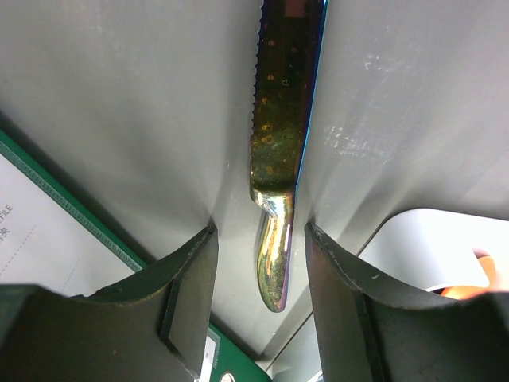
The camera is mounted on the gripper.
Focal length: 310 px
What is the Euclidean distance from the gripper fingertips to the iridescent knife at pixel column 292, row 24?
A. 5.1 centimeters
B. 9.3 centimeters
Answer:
B
